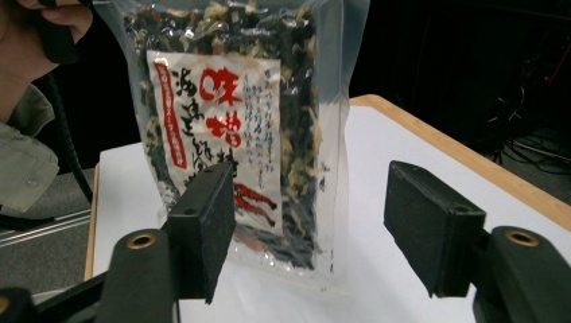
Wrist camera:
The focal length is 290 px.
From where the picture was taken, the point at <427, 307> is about 27.2 centimetres away.
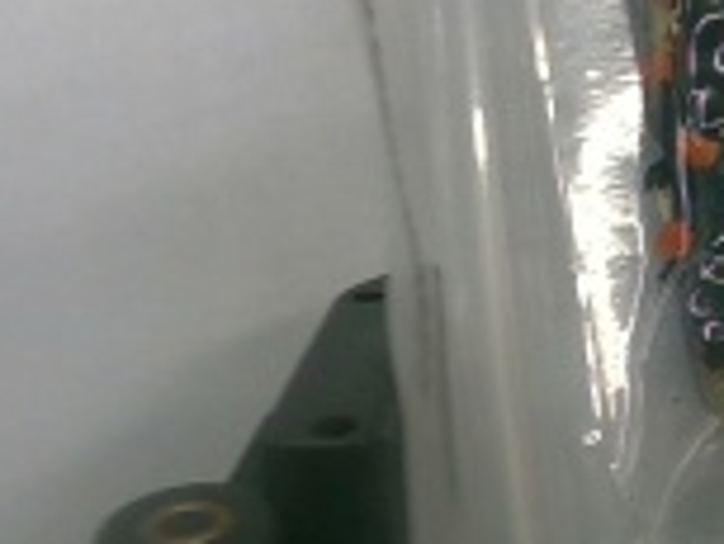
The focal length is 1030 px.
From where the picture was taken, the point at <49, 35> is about 12.5 centimetres away.
